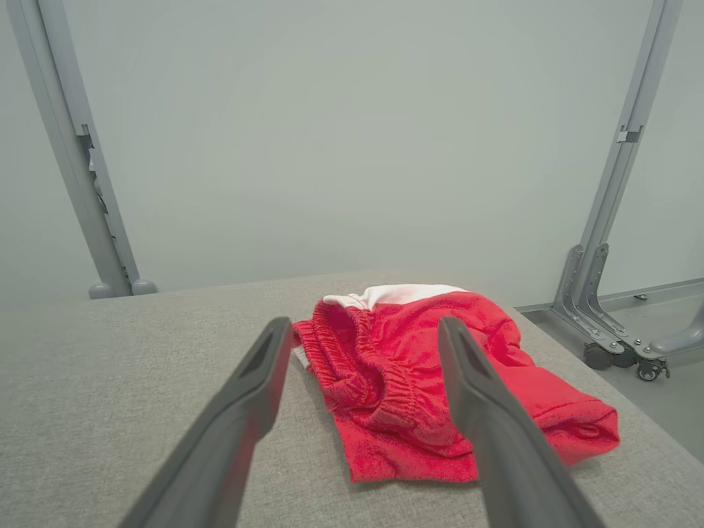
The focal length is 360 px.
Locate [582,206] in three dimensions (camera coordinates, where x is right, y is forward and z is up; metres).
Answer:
(0.555, 0.866, 0.139)

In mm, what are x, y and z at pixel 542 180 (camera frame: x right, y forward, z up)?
(422, 807, 184)

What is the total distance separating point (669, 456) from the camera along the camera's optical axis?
0.635 feet

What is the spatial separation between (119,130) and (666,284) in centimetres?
142.2

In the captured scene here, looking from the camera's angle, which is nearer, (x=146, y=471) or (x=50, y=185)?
(x=146, y=471)

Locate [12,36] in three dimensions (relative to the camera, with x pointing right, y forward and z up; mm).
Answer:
(-466, 500, 313)

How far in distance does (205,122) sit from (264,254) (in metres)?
0.25

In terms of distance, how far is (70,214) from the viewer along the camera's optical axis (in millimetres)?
608

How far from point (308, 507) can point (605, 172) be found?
968mm

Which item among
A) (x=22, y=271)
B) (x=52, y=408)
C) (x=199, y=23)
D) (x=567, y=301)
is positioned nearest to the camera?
(x=52, y=408)

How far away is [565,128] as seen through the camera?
767mm

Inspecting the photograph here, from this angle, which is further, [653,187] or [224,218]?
[653,187]

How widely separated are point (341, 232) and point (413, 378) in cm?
55.4

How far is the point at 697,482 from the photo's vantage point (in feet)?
0.59

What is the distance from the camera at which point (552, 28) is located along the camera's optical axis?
674 millimetres

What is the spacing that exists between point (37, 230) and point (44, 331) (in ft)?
1.39

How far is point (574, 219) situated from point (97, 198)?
100.5 cm

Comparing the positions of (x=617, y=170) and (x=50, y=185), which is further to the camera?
(x=617, y=170)

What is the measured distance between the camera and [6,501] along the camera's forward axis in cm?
16.2

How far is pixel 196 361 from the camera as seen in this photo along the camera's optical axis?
0.861ft

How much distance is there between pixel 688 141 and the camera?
0.84 meters

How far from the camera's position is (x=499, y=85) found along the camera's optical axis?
2.281ft

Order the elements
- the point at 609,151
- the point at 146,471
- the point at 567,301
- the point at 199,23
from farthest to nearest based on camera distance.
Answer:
the point at 567,301 → the point at 609,151 → the point at 199,23 → the point at 146,471
